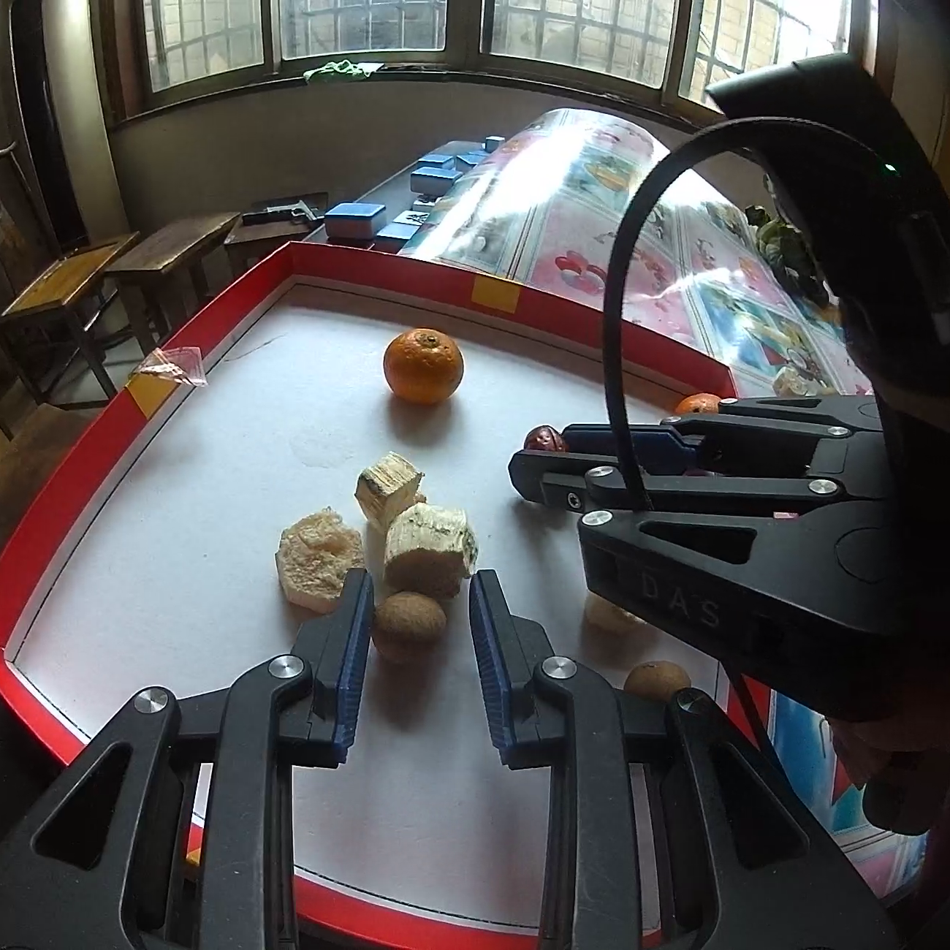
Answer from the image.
Q: Which way does the red-rimmed tray at column 59, row 504 travel if it's shoved inward, toward the photo's middle, right or left?
A: right
Q: To bring the camera into contact with one of the whole orange at column 424, row 365 or the small brown round fruit at column 409, row 625, which needs less travel?
A: the small brown round fruit
Q: If this photo were flipped upside down, would the dark red date appear above the small brown round fruit at column 409, row 625?
A: no
Q: If the photo is revealed on screen with a downward wipe, which of the small brown round fruit at column 409, row 625 or the whole orange at column 424, row 365 shows up first?
A: the whole orange
Q: Scanning the photo from its right edge to its left, does the centre come after or before the red-rimmed tray at column 59, row 504?
A: before
Q: If the camera moved only as far as the small brown round fruit at column 409, row 625 is away, would it still fall short of the dark red date?
A: yes
